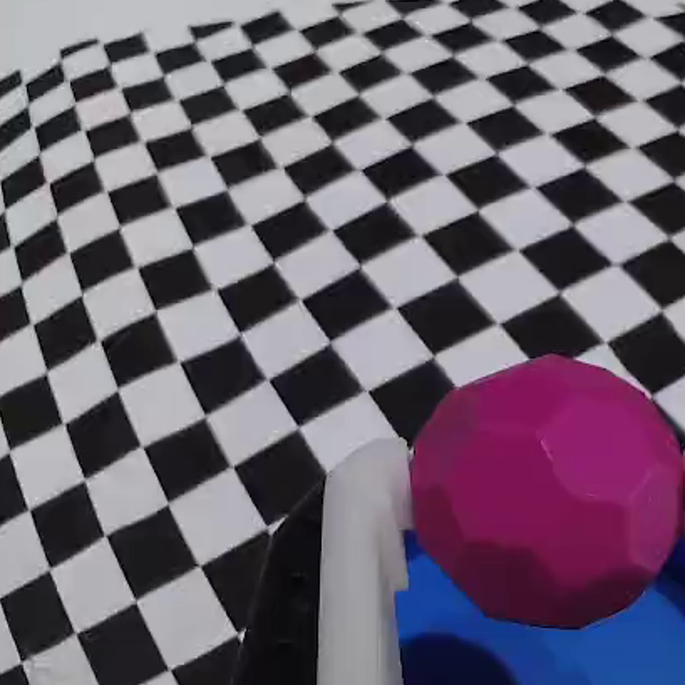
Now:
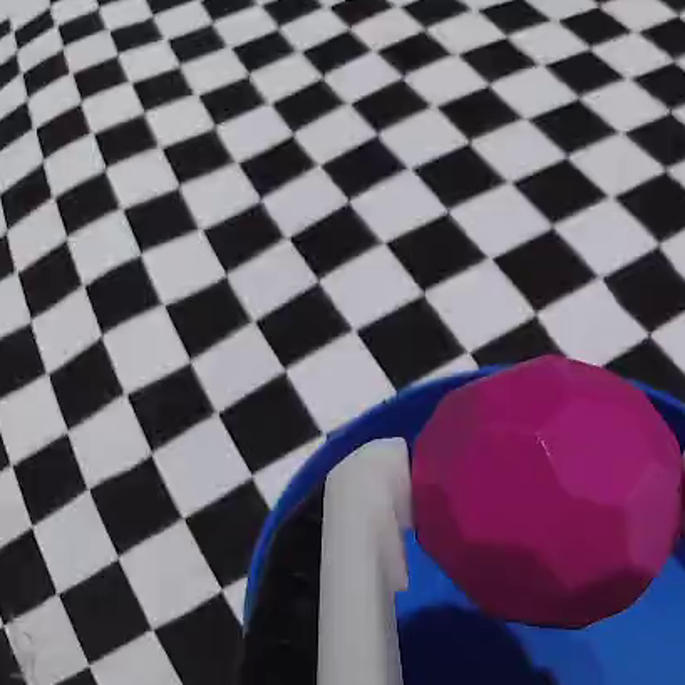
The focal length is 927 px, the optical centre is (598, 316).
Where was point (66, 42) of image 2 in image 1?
[79, 98]
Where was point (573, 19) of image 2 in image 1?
[578, 87]
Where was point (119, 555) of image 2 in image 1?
[137, 598]
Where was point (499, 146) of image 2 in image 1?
[507, 214]
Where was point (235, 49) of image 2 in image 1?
[245, 111]
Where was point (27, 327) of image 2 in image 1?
[43, 378]
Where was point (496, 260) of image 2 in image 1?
[504, 325]
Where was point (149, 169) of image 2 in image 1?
[163, 229]
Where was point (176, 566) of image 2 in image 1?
[193, 612]
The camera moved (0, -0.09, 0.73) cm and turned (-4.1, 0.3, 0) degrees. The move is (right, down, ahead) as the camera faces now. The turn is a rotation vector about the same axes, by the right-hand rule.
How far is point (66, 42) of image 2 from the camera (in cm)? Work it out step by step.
Same point in image 1: (79, 98)
Lens distortion: too large to triangulate
Estimated depth ≈ 28.0 cm
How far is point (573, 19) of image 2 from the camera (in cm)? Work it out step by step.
Same point in image 1: (578, 87)
Lens distortion: too large to triangulate
Estimated depth ≈ 30.6 cm
